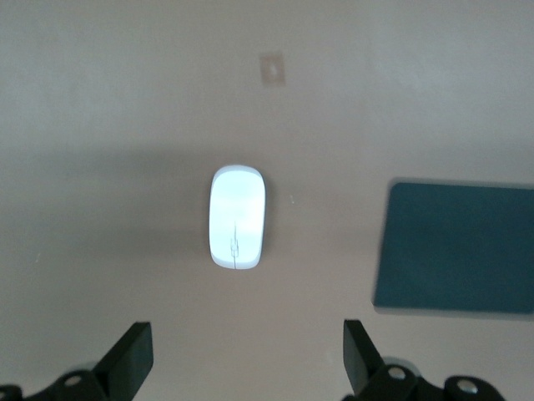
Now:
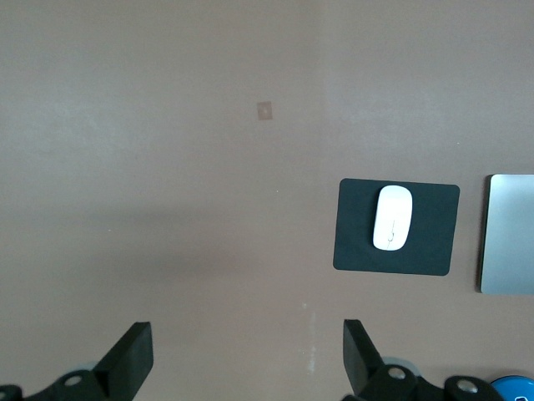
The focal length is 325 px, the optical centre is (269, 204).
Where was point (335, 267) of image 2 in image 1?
[376, 309]
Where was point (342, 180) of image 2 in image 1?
[394, 186]
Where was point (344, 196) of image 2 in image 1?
[395, 209]
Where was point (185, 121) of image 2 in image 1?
[141, 87]
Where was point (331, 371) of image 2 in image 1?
out of view
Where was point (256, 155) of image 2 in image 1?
[258, 143]
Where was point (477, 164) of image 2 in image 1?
out of view
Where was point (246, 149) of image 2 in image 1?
[242, 133]
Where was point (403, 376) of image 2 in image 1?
on the gripper
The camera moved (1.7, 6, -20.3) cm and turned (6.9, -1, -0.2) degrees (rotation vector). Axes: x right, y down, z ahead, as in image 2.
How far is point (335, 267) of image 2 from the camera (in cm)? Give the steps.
In image 1: (376, 309)
Lens distortion: small
Corrected for the turn = (376, 309) rotated by (-6.9, 1, 0.2) degrees = (387, 355)
Disparity in y = 355 − 267 = 88 px
Pixels from centre = 355 − 204 = 151 px
Depth = (focal length × move down − pixels from centre × move ahead) / disparity = (325 × 6 − 151 × (-20.3)) / 88 = (1950 − (-3065.3)) / 88 = 5015.3 / 88 = 57.0 cm
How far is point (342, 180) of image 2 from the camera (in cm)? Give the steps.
In image 1: (394, 186)
Lens distortion: small
Corrected for the turn = (394, 186) rotated by (-6.9, 1, 0.2) degrees = (401, 226)
Disparity in x = 401 − 342 = 59 px
Pixels from centre = 401 − 269 = 132 px
Depth = (focal length × move right − pixels from centre × move ahead) / disparity = (325 × 1.7 − 132 × (-20.3)) / 59 = (552.5 − (-2679.6)) / 59 = 3232.1 / 59 = 54.8 cm
